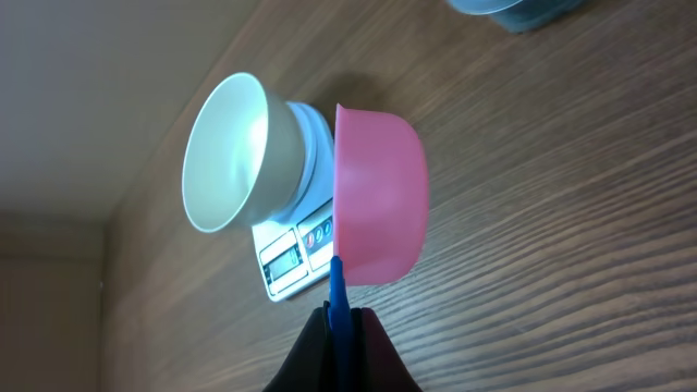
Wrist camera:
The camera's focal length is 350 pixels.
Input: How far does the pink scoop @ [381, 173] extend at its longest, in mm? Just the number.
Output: 65
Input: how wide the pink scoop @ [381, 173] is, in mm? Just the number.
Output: 34
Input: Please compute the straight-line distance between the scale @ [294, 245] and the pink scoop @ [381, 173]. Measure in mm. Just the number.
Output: 274
